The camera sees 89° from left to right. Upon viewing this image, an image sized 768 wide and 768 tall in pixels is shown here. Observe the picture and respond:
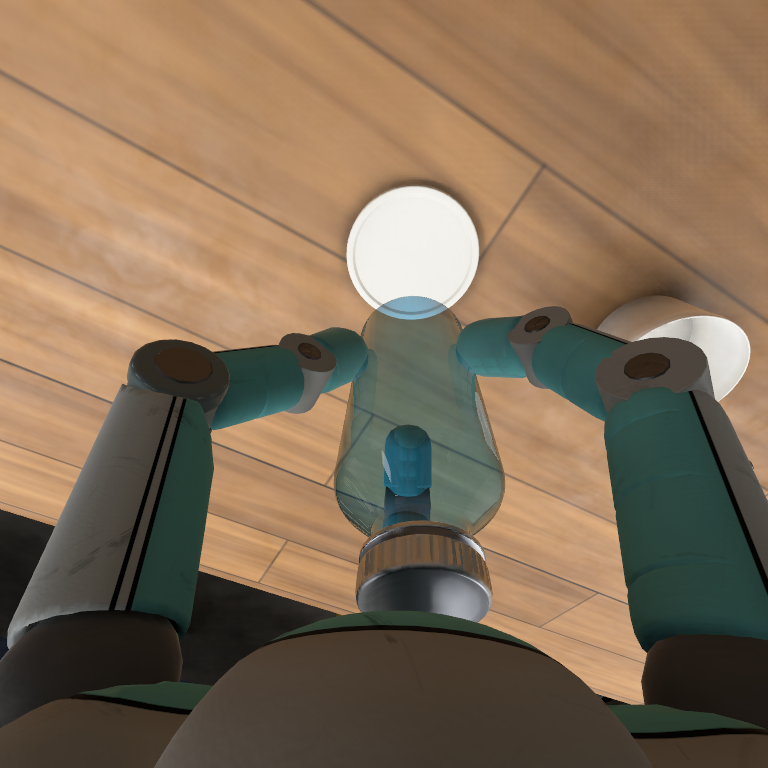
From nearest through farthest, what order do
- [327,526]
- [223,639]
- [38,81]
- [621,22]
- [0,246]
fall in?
[621,22] < [38,81] < [0,246] < [327,526] < [223,639]

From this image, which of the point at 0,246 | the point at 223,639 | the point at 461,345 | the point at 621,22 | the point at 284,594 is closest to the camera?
the point at 461,345

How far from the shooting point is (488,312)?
1.111 feet

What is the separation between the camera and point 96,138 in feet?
0.915

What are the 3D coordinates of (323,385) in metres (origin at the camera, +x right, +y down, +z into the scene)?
(-0.020, 0.001, 0.130)

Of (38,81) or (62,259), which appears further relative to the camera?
(62,259)

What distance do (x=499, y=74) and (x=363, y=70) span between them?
0.087m

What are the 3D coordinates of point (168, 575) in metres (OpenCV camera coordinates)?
(-0.034, 0.030, 0.062)

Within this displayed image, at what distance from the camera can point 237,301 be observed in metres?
0.344

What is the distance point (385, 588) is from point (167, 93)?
1.088ft

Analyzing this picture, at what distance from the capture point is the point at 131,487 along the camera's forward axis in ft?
0.220

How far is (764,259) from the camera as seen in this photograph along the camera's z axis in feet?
0.995

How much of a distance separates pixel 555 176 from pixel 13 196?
412 mm

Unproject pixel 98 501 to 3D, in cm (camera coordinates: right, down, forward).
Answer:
(-4.7, 1.9, 6.4)

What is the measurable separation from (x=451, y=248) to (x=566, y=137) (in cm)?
10.2

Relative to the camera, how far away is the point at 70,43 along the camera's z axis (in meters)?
0.250

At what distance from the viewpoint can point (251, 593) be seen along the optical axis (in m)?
2.241

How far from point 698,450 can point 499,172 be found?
26.7cm

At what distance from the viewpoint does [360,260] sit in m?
0.311

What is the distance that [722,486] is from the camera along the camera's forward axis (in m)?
0.063

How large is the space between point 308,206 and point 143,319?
0.191 m

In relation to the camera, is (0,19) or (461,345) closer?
(461,345)

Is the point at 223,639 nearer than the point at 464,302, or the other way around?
the point at 464,302
